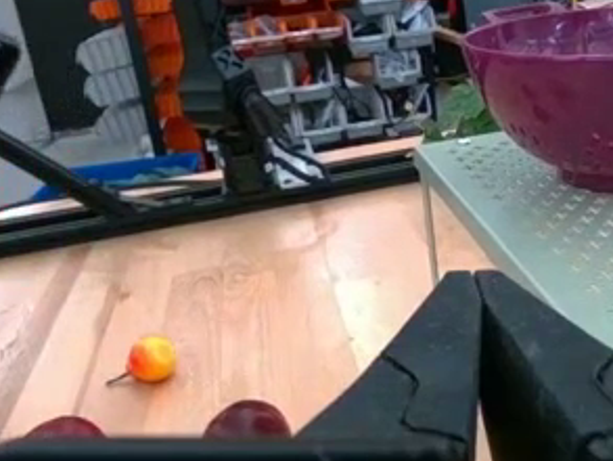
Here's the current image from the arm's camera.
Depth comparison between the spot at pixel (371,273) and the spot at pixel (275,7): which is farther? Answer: the spot at pixel (275,7)
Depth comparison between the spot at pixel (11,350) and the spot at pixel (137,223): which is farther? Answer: the spot at pixel (137,223)
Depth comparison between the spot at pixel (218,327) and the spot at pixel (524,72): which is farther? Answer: the spot at pixel (218,327)
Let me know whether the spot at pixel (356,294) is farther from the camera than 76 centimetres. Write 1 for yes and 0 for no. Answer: 0
